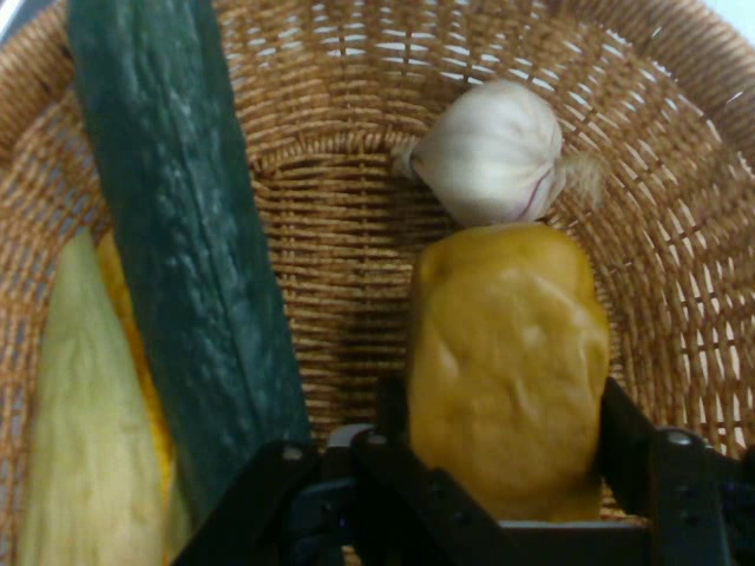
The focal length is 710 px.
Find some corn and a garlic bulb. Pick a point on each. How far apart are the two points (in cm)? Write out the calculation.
Corn: pixel (81, 412), depth ≈ 20.0 cm
Garlic bulb: pixel (492, 151), depth ≈ 21.5 cm
Offset across the image ≈ 13.9 cm
Depth offset = 21.5 - 20.0 = 1.5 cm
Total distance = √(offset across the image² + depth offset²) = √(13.9² + 1.5²) = 14.0 cm
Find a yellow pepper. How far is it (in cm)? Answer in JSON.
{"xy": [507, 364], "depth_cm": 15.5}
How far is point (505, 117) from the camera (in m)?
0.22
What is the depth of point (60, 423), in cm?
20.1
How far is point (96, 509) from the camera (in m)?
0.19
